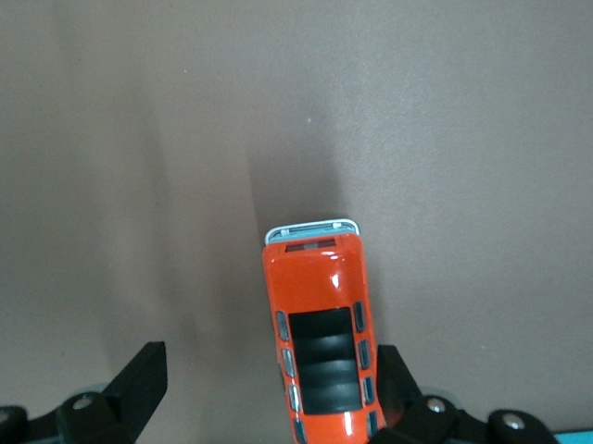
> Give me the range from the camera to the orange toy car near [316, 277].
Maybe 151 millimetres.
